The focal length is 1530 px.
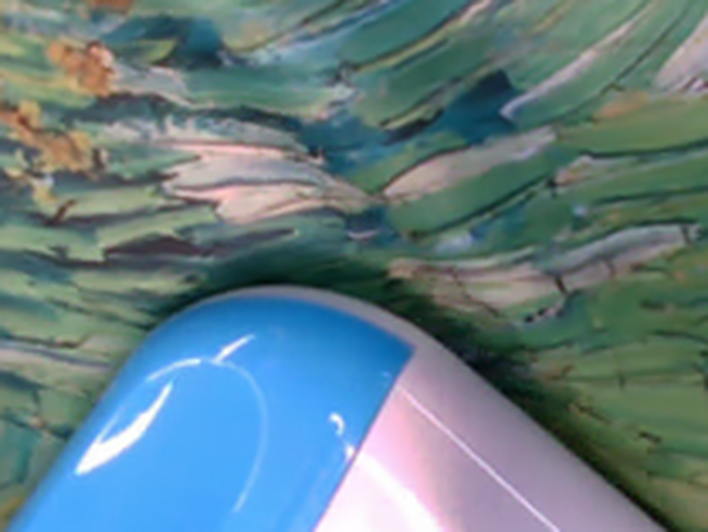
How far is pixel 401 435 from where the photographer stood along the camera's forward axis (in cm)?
28.4

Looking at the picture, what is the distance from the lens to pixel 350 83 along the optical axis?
0.907 feet

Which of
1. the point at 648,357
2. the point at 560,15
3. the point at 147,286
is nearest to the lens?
the point at 560,15

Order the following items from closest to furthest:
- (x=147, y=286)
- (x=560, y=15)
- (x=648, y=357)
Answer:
(x=560, y=15)
(x=648, y=357)
(x=147, y=286)

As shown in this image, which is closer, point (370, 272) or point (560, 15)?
point (560, 15)

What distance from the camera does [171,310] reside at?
0.32 meters

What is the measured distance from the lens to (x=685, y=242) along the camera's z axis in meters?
0.27

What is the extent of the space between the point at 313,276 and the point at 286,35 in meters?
0.05

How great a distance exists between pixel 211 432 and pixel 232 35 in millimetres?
77

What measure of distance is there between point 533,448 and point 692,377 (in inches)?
1.28

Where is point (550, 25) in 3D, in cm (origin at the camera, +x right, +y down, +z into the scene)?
(3.3, -4.1, 25.9)

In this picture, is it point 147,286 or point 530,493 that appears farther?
point 147,286

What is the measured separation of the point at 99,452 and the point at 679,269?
0.13 m

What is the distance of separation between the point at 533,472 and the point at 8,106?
127 mm

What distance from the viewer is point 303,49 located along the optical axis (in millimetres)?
277

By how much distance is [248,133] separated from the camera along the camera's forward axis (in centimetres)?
29.2

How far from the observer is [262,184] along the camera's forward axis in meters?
0.30

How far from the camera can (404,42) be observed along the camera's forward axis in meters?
0.27

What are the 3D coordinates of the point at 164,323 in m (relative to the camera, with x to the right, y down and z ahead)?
(-0.038, 0.012, 0.313)

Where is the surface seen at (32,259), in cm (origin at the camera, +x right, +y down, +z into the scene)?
(-6.7, -0.1, 32.7)

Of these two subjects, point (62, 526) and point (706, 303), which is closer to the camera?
point (706, 303)

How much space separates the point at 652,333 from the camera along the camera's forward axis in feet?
0.91

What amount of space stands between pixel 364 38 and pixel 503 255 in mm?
47
